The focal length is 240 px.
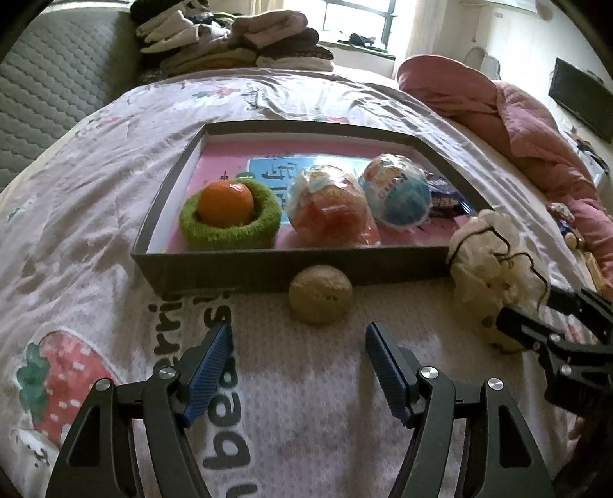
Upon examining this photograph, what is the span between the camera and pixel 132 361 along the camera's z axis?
9.5cm

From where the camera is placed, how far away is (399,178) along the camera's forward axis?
15.8cm

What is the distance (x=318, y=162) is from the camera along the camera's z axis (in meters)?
0.255

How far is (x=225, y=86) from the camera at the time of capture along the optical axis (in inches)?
19.40

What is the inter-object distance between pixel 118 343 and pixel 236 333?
7.5 cm

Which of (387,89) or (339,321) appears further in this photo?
(387,89)

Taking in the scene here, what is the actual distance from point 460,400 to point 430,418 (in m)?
0.021

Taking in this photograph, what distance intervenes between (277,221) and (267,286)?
44 millimetres

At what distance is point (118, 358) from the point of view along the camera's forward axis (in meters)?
0.094

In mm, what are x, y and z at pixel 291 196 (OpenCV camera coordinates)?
(-9, -33, 148)

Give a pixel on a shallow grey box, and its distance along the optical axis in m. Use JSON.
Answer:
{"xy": [211, 263], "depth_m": 0.120}

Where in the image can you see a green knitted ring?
(230,237)

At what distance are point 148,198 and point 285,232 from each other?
5.55 inches

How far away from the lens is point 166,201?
16.2 centimetres

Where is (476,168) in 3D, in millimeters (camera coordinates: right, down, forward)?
(313, -152, 347)

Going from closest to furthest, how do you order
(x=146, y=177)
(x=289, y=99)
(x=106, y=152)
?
(x=146, y=177) → (x=106, y=152) → (x=289, y=99)

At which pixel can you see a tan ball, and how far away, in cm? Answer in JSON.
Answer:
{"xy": [319, 294], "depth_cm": 11.6}

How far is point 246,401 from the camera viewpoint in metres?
0.095

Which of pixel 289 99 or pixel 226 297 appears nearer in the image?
pixel 226 297

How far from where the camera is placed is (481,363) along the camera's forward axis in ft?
0.378
